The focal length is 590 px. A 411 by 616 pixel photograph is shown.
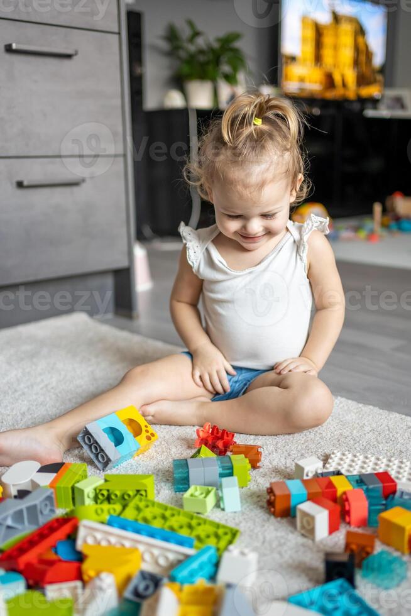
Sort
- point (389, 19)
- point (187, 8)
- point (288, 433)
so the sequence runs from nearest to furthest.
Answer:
point (288, 433) < point (187, 8) < point (389, 19)

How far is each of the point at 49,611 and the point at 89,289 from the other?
134 centimetres

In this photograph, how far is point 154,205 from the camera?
340cm

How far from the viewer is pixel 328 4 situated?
398cm

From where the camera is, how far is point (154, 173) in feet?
11.0

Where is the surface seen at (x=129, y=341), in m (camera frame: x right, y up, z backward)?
(-0.19, -0.08, -1.48)

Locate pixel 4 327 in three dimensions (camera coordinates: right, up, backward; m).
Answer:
(-0.57, -0.05, -1.66)

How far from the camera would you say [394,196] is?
12.7 ft

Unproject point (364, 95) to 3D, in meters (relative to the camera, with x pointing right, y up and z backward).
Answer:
(1.18, 1.58, -4.38)

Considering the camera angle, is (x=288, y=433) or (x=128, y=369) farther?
(x=128, y=369)

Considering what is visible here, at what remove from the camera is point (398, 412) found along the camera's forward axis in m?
1.04

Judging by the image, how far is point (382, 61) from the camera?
14.9 ft

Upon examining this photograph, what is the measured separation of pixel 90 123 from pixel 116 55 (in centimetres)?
20

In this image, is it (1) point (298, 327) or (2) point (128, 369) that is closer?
(1) point (298, 327)

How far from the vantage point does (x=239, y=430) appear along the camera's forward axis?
947 mm

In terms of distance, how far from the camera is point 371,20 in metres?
4.40

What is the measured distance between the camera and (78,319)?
1.69 m

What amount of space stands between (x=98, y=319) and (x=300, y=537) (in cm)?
122

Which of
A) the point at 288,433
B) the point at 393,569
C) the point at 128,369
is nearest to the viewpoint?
the point at 393,569

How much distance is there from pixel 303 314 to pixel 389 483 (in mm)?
403

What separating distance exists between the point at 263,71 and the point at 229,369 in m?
3.27

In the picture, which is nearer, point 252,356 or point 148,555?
point 148,555

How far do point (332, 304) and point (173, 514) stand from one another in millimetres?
516
